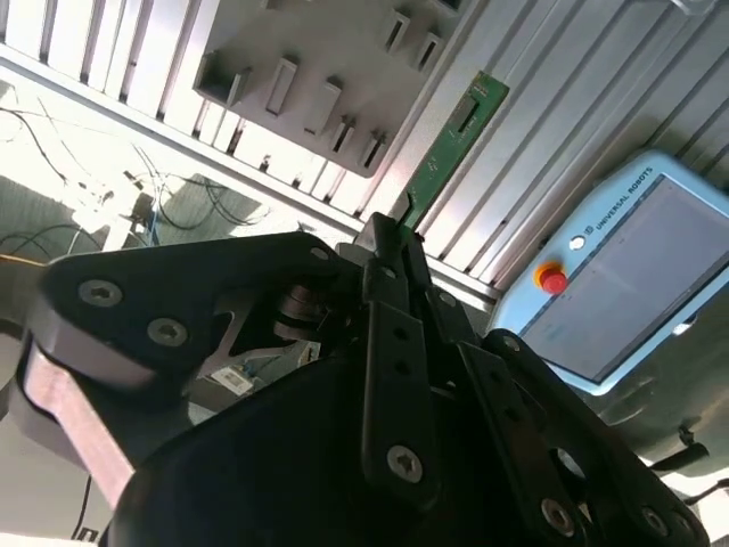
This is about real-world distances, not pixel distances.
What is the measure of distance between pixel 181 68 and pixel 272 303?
0.430 m

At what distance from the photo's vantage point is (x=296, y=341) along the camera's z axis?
0.385 ft

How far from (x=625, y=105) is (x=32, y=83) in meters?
0.612

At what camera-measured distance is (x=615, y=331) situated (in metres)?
0.576

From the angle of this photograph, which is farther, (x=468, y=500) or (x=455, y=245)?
(x=455, y=245)

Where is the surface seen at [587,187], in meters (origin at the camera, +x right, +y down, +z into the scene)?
(0.255, -0.094, 0.511)

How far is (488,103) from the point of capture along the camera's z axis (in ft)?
0.493

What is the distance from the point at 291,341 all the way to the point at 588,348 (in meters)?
0.577

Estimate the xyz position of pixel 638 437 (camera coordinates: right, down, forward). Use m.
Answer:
(1.222, 0.741, 1.979)

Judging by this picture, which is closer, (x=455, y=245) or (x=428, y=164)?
(x=428, y=164)

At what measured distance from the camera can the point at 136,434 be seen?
0.068 m

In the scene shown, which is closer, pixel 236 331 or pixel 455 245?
pixel 236 331

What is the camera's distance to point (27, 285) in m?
1.564

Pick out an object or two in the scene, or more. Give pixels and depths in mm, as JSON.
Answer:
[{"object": "blue-grey teach pendant", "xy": [622, 280], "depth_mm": 538}]

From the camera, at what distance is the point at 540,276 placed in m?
0.522

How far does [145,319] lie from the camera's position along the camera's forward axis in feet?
0.247

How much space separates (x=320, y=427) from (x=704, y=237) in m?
0.591

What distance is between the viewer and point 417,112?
0.470 metres
